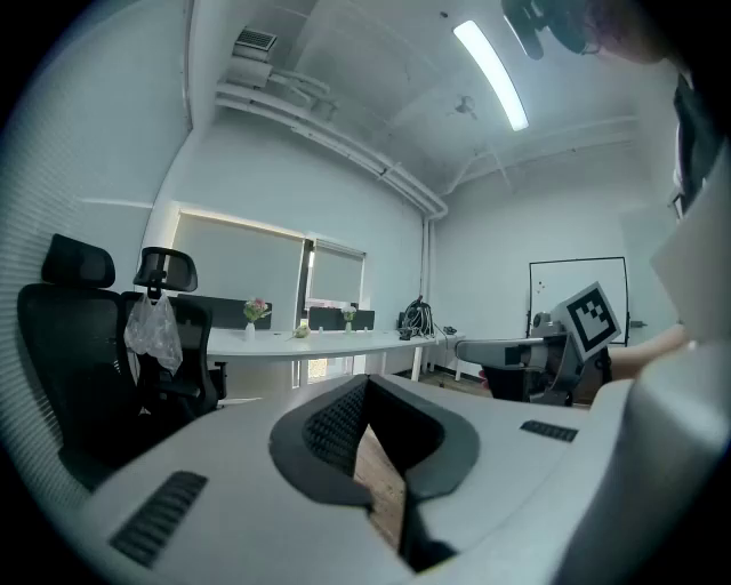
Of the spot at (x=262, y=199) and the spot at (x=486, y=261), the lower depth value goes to the spot at (x=262, y=199).
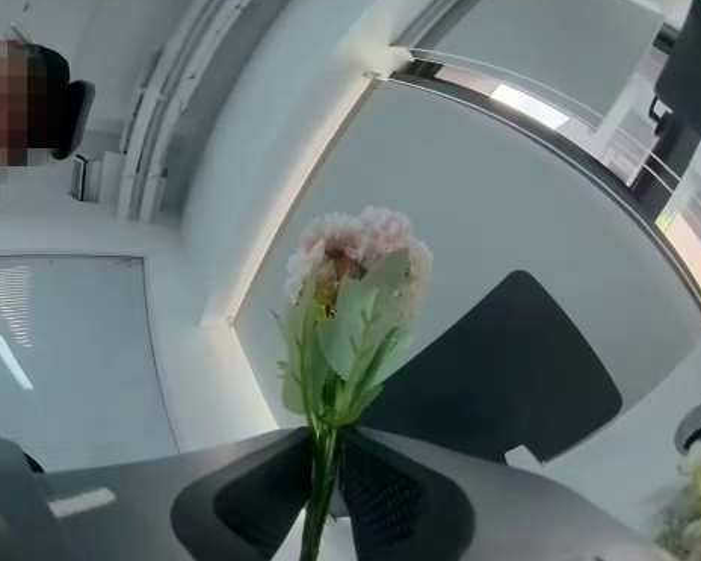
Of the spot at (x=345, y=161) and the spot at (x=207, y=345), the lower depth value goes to the spot at (x=345, y=161).
